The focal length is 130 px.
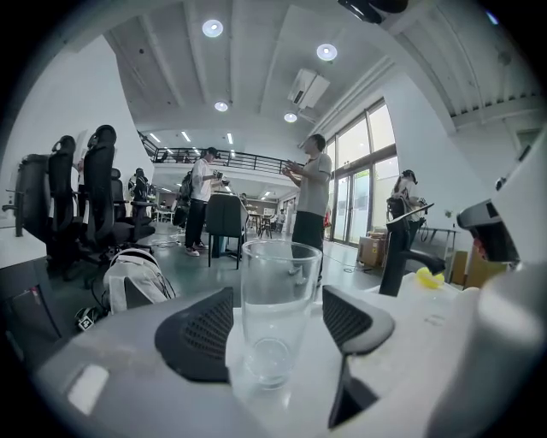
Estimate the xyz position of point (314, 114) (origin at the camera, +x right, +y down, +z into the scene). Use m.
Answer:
(1.490, -4.563, 4.264)

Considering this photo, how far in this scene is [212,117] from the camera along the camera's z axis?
469.8 cm

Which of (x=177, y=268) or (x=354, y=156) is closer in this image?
(x=177, y=268)

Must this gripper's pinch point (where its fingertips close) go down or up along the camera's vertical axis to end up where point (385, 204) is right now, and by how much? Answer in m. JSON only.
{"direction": "up", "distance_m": 0.542}

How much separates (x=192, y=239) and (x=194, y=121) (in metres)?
6.619

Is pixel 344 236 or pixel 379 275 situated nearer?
pixel 379 275

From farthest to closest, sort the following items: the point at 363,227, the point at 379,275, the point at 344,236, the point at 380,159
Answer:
the point at 344,236 > the point at 363,227 > the point at 380,159 > the point at 379,275

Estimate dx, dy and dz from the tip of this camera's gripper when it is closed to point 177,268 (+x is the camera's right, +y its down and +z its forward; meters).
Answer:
(-1.074, 0.411, 1.012)

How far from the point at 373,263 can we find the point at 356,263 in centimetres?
28.1

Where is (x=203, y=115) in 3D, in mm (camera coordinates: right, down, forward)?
(-3550, -5200, 4571)

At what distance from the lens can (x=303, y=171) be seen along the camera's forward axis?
115.3 centimetres

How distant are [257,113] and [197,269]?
6867 mm

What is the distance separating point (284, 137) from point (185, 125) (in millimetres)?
5016

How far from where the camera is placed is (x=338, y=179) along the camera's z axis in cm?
414.8

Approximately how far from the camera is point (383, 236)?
1859mm

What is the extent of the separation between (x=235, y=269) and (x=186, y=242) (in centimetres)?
88.7

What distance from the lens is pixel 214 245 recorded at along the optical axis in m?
1.625

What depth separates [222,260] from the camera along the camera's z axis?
1.599 meters

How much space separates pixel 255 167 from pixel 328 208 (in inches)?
144.20

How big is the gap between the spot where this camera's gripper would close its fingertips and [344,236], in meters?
4.280

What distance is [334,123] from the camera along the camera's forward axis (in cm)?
374.4

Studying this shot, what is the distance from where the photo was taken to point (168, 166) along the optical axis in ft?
14.587

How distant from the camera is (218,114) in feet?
15.346

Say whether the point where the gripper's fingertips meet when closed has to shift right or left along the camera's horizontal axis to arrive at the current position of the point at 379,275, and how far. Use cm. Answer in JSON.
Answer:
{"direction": "right", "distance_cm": 145.9}

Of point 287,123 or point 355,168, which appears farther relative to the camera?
point 287,123

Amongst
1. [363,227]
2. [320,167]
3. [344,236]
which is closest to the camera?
[320,167]

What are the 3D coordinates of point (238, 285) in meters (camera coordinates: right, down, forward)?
(-0.363, 0.555, 1.080)
